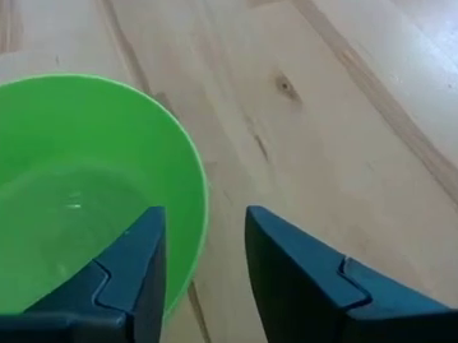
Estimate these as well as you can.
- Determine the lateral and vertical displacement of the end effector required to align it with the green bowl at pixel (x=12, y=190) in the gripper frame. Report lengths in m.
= left 0.084, down 0.024
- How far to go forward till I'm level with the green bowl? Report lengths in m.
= 0.074
